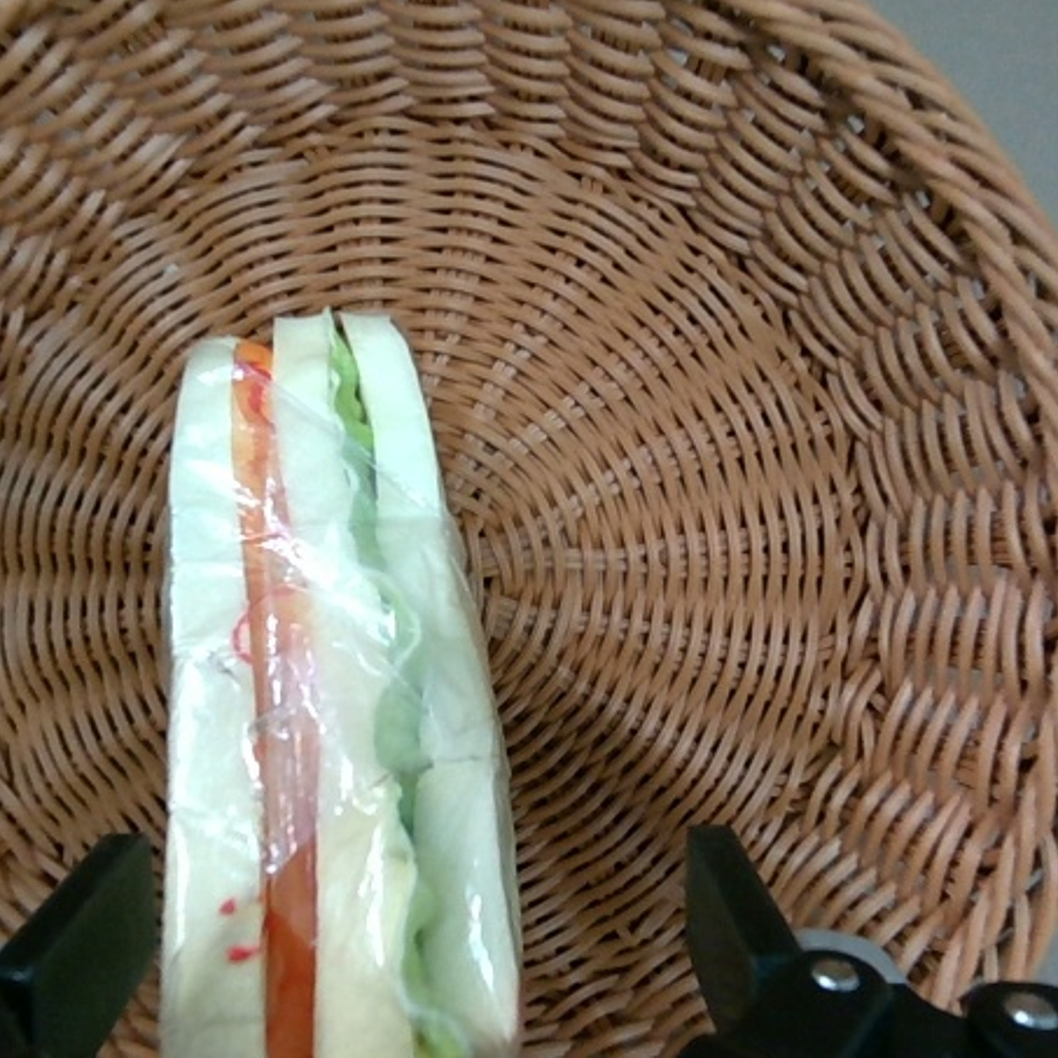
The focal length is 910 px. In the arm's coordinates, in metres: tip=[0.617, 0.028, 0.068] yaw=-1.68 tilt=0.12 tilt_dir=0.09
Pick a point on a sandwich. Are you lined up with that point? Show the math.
Sandwich: at (321, 706)
Going straight down, the gripper lands at: (414, 800)
Offset right in the picture ≈ -0.011 m
Offset up in the picture ≈ 0.025 m
Picture right, in the arm's axes = (cos(yaw), sin(yaw)) = (cos(-1.68), sin(-1.68)) = (-0.109, -0.994)
Picture up, in the arm's axes = (-sin(yaw), cos(yaw)) = (0.994, -0.109)
Move = offset right * picture right + offset up * picture up = -0.011 * (-0.109, -0.994) + 0.025 * (0.994, -0.109) = (0.026, 0.008) m
Goal = tip + move = (0.617, 0.028) + (0.026, 0.008) = (0.643, 0.036) m
Length of the move = sqrt(0.026^2 + 0.008^2) = 0.027 m
Lined up (within 0.02 m)? 0.027 >= 0.02, so no
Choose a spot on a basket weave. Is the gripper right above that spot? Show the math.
Basket weave: at (778, 407)
Going straight down, the gripper lands at: (414, 800)
Offset right in the picture ≈ 0.083 m
Offset up in the picture ≈ 0.074 m
Picture right, in the arm's axes = (cos(yaw), sin(yaw)) = (cos(-1.68), sin(-1.68)) = (-0.109, -0.994)
Picture up, in the arm's axes = (-sin(yaw), cos(yaw)) = (0.994, -0.109)
Move = offset right * picture right + offset up * picture up = 0.083 * (-0.109, -0.994) + 0.074 * (0.994, -0.109) = (0.065, -0.091) m
Goal = tip + move = (0.617, 0.028) + (0.065, -0.091) = (0.682, -0.063) m
Length of the move = sqrt(0.065^2 + (-0.091)^2) = 0.112 m
Lined up (within 0.02 m)? 0.112 >= 0.02, so no
